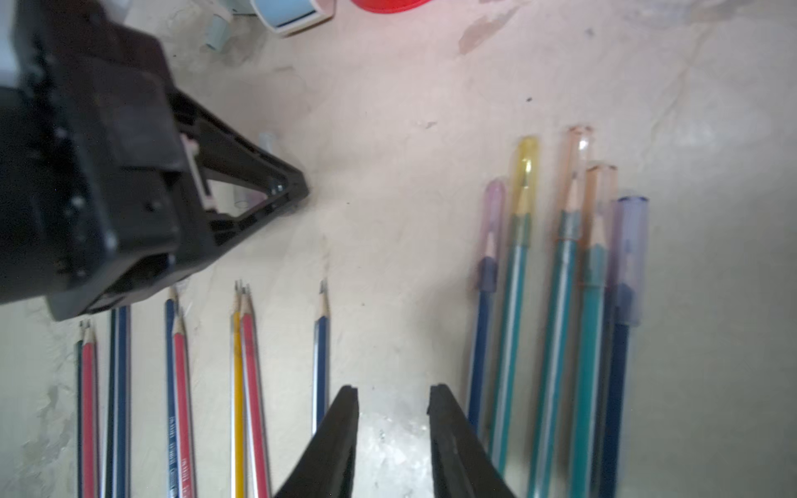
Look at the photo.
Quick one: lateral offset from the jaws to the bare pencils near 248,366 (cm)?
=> Best guess: 8.5 centimetres to the left.
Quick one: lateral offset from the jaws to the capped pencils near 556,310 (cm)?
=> Best guess: 6.7 centimetres to the right.
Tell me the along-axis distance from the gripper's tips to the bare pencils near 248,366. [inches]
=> 2.1 inches along the approach axis.
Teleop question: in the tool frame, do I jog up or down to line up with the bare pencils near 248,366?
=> Shift down.
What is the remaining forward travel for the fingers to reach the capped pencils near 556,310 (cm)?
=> The capped pencils near 556,310: 3.1 centimetres.
